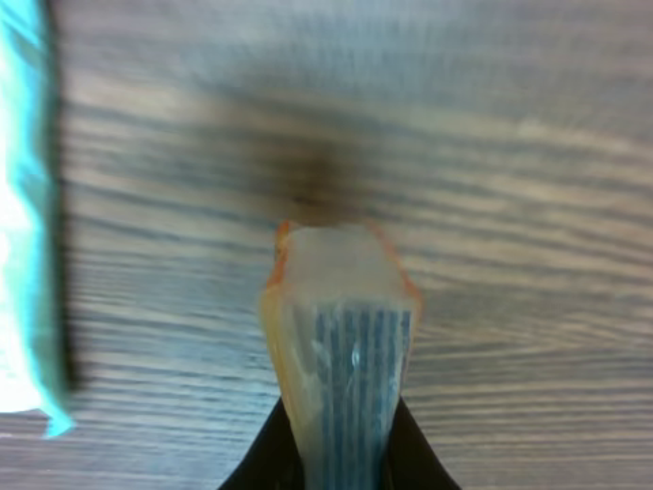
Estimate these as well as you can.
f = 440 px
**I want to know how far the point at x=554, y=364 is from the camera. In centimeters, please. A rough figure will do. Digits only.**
15

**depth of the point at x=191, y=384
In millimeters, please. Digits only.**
146

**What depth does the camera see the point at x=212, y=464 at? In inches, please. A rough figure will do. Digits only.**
6

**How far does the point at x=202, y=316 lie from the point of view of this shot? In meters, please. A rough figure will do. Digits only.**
0.14

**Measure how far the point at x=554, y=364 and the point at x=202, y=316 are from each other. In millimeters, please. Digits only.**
122

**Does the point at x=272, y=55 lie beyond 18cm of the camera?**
No

